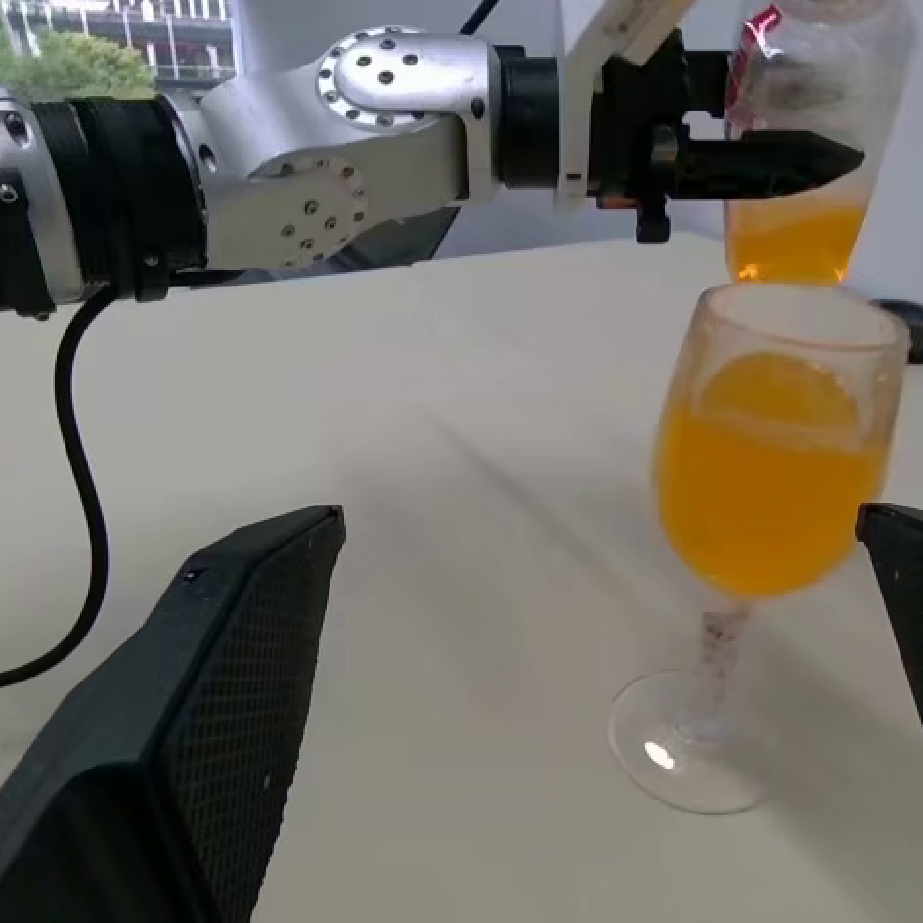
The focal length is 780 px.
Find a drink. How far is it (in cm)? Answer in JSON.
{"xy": [765, 470], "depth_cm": 21.7}
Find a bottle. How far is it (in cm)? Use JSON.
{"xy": [822, 53], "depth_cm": 26.2}
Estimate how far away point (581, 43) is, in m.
0.251
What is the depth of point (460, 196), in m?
0.310
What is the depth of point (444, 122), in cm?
28.0
